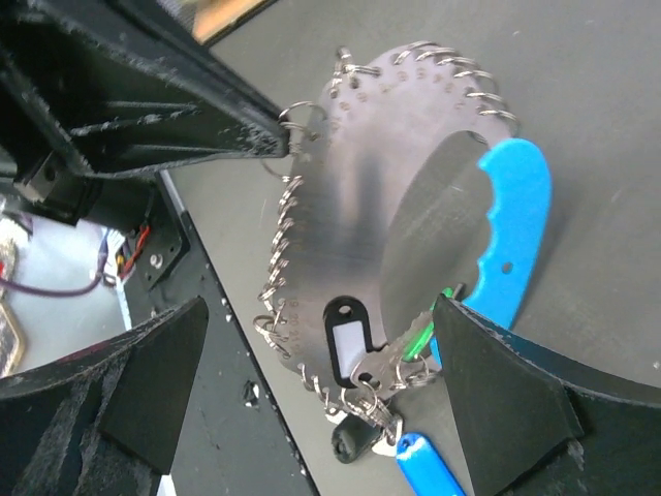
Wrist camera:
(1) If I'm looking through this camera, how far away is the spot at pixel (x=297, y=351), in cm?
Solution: About 19.1 cm.
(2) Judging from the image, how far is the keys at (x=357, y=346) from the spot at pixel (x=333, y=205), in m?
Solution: Roughly 0.069 m.
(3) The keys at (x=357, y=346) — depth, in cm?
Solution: 19.3 cm.
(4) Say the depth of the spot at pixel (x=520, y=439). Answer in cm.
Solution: The depth is 8.5 cm.
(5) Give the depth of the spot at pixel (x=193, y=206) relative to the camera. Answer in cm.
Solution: I'd say 40.9 cm.
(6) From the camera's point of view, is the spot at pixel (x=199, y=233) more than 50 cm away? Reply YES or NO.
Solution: NO
